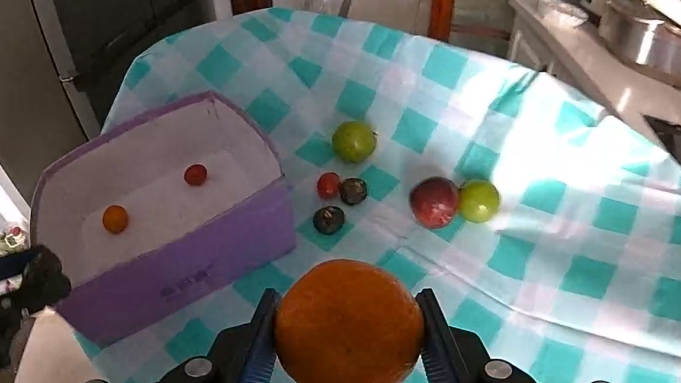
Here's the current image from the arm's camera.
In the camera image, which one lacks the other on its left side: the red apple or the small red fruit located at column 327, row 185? the small red fruit
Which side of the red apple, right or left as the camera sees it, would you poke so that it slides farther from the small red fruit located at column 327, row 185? left
